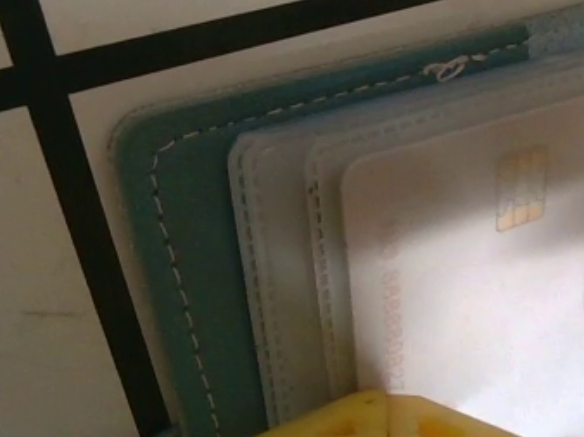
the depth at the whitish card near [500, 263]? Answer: ~0.092 m.
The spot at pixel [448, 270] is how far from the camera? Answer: ~0.089 m.
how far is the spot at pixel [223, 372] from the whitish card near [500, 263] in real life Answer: ~0.039 m.
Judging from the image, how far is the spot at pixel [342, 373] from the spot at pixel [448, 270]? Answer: ~0.019 m.
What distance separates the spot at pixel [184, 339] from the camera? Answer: ~0.083 m.
